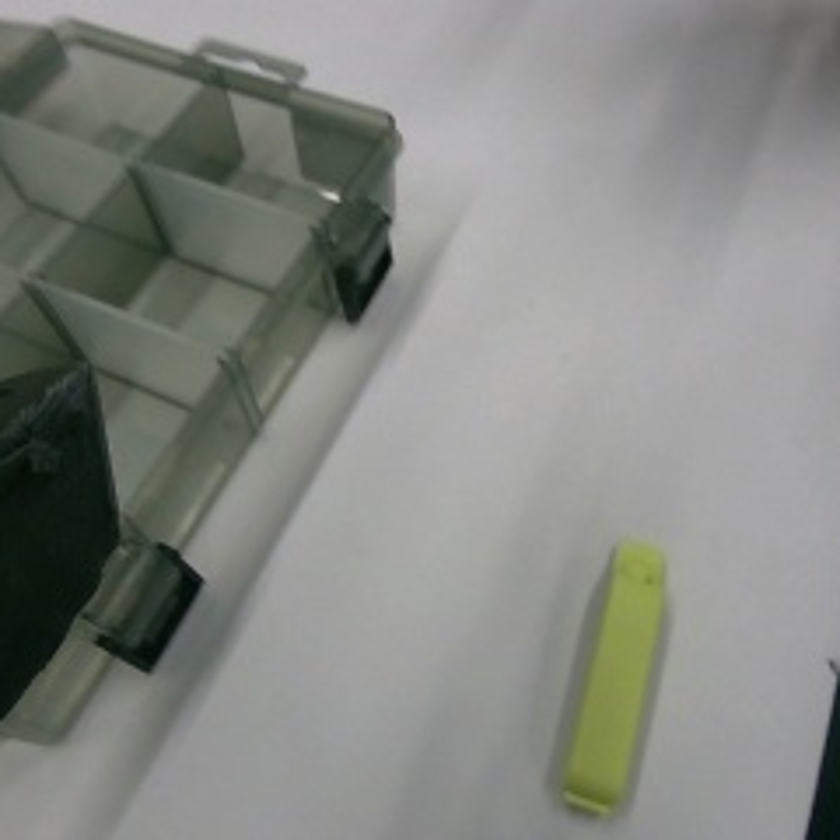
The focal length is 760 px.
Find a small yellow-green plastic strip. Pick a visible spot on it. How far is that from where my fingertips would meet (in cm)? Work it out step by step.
Where the fingertips would meet: pixel (464, 387), depth ≈ 10.8 cm
Small yellow-green plastic strip: pixel (607, 722), depth ≈ 17.8 cm
Ahead = object depth − fingertip depth = 17.8 − 10.8 = 7.0 cm
Right of the fingertips ≈ 3.7 cm
Down from the fingertips ≈ 7.6 cm
Distance = √(ahead² + right² + down²) = √(7.0² + 3.7² + 7.6²) = 11.0 cm
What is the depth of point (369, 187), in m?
0.226
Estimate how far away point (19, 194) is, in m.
0.269
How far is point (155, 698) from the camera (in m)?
0.190
